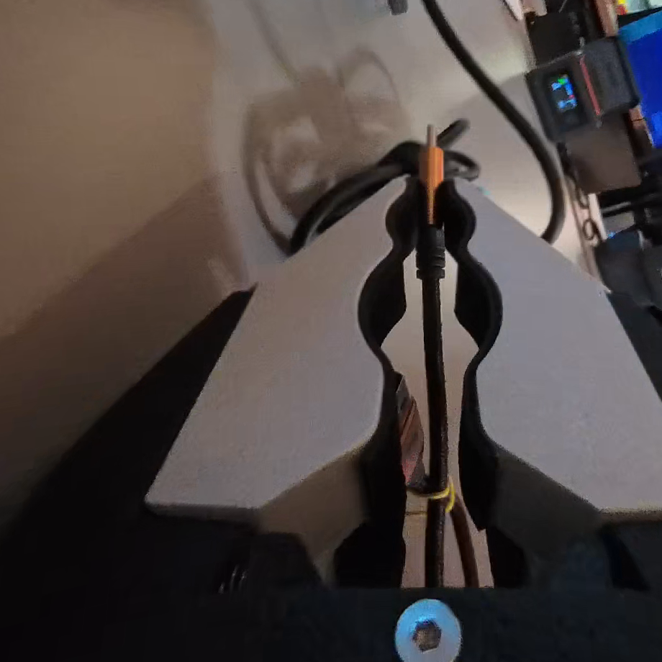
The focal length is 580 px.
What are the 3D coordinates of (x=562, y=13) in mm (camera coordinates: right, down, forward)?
(294, -405, 646)

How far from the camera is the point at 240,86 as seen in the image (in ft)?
0.549

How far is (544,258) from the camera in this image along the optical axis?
0.322 ft

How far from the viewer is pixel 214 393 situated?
0.085m

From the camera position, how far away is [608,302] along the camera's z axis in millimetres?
88

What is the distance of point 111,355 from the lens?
12.3 centimetres

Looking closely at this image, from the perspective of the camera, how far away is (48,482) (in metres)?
0.078

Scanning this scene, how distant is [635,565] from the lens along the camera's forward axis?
2.34 inches

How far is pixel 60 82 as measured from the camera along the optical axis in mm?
123

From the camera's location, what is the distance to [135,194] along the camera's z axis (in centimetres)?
13.3
